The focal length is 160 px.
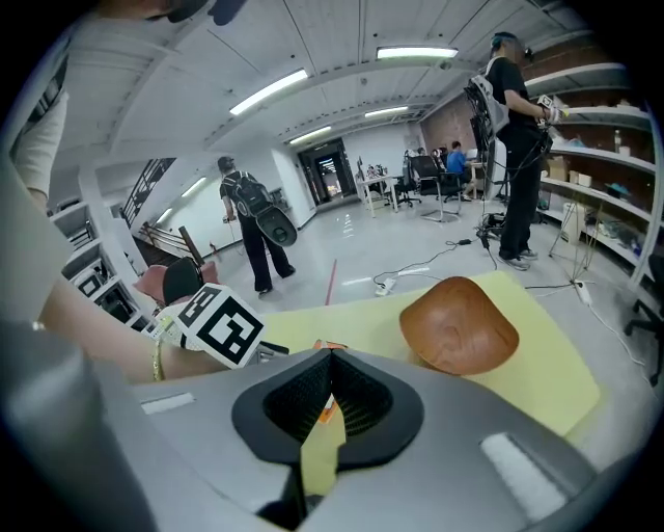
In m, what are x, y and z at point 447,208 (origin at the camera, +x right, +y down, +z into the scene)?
(2.037, -1.114, 2.320)

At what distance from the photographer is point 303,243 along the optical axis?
2.953 meters

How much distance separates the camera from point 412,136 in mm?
3858

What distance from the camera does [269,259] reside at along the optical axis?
2.836 m

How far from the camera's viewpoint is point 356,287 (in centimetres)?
131.0

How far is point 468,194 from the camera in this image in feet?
8.065

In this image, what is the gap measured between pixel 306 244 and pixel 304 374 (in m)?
2.842

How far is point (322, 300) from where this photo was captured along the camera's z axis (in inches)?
51.16

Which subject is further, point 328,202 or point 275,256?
point 328,202

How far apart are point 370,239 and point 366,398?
2153mm

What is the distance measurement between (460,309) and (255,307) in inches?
67.29

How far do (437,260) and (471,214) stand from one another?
1484 millimetres

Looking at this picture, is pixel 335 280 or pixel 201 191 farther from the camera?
pixel 201 191

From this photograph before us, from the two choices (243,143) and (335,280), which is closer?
(335,280)

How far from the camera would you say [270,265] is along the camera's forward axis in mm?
2505

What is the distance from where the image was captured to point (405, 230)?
6.652ft

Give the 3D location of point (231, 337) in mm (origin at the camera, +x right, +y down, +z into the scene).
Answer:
(-99, 65, 132)
